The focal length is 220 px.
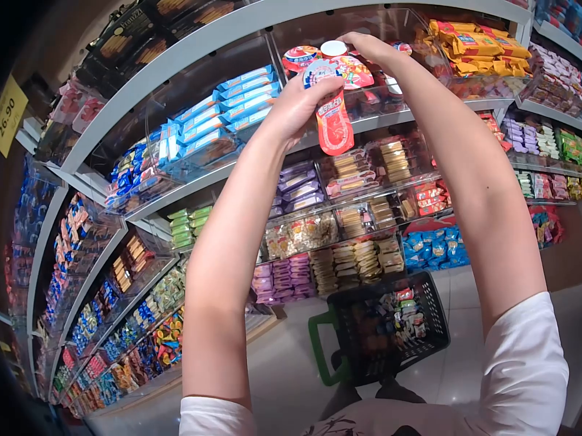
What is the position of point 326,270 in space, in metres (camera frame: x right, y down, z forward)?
(0.184, 0.277, 1.148)

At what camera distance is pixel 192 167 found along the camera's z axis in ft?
1.461

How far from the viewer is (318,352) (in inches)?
21.53

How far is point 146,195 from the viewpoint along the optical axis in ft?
1.597

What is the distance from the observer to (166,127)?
0.421m

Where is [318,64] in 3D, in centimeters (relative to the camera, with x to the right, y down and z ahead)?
(2.7, -18.7, 22.4)

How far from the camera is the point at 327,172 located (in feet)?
2.176

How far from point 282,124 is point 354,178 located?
1.323ft

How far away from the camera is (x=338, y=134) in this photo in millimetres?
295

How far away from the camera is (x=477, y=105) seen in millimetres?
408

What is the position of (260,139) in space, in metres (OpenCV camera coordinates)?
(-0.036, -0.090, 0.244)

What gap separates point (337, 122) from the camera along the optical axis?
283 millimetres

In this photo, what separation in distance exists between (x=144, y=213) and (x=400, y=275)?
3.739 ft

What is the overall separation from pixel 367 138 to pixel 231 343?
2.248ft

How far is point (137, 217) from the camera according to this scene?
639 mm

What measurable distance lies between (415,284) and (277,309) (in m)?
0.884

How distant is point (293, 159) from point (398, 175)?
31.4 cm
